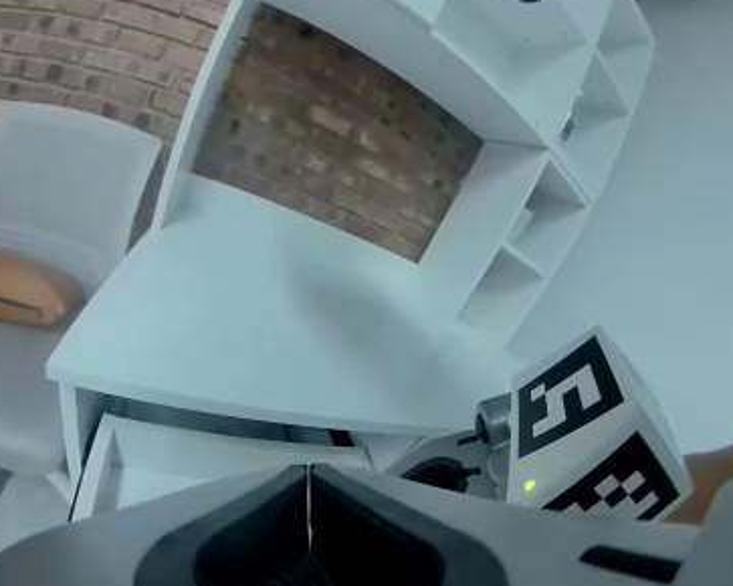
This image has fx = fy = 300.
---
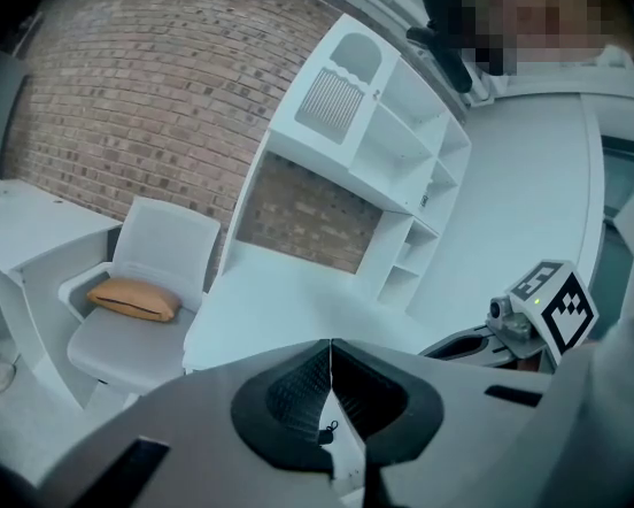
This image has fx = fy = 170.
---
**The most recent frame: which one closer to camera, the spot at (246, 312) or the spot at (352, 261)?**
the spot at (246, 312)

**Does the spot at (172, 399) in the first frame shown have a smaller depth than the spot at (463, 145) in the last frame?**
yes

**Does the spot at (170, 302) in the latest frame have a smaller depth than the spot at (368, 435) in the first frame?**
no

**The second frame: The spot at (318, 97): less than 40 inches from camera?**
yes

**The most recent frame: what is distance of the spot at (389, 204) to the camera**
29.5 inches

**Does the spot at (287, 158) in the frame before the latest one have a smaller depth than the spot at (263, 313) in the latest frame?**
no

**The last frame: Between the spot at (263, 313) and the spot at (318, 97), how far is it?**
27.6 inches

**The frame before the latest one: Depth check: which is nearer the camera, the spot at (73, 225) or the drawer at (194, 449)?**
the drawer at (194, 449)

